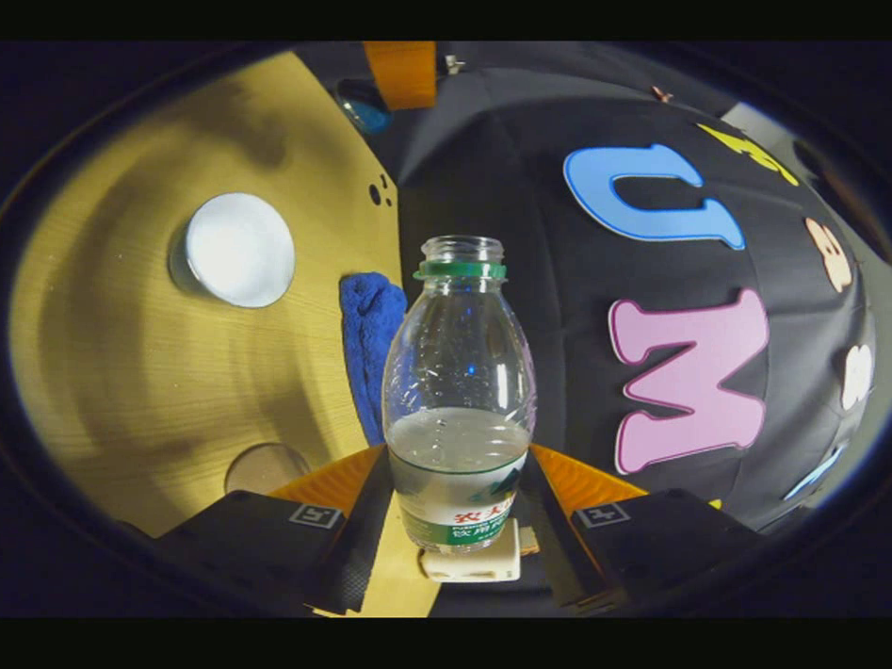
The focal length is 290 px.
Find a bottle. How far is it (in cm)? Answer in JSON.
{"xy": [461, 366], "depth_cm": 10.1}
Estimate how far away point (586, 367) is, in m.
0.454
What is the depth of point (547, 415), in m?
0.479
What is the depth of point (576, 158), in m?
0.408
